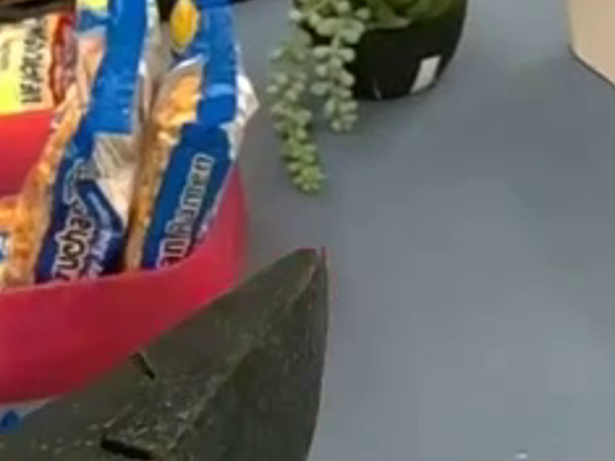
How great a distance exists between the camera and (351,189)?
443 mm

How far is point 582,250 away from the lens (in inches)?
14.92

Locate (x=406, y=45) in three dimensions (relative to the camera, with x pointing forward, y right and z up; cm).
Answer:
(45.7, 5.5, 10.0)

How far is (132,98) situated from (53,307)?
0.088 m

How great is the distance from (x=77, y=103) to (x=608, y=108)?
28.1 centimetres

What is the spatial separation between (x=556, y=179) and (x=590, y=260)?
5.8cm

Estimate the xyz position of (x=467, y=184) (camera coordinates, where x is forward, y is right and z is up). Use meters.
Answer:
(0.429, 0.082, 0.023)

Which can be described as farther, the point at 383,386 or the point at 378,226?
the point at 378,226

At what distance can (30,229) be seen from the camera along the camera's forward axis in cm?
33.9

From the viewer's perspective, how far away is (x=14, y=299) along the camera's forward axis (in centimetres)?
33.5

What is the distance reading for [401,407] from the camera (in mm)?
339

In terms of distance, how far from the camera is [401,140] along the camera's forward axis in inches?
18.33

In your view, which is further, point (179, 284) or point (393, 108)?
point (393, 108)

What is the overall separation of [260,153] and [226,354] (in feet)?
1.336

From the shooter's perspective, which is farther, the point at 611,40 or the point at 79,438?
the point at 611,40

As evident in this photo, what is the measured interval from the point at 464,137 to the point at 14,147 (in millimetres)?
224

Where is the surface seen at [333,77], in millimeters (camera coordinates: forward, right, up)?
(455, 15, 82)

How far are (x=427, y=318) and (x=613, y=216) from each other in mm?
104

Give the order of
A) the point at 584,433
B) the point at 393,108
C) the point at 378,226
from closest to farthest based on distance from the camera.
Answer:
the point at 584,433 → the point at 378,226 → the point at 393,108

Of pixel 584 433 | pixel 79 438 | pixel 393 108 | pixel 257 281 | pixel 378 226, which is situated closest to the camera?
pixel 79 438

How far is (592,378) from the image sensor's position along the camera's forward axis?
0.329 m

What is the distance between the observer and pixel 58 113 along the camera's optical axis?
13.62 inches

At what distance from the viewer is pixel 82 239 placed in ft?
1.109
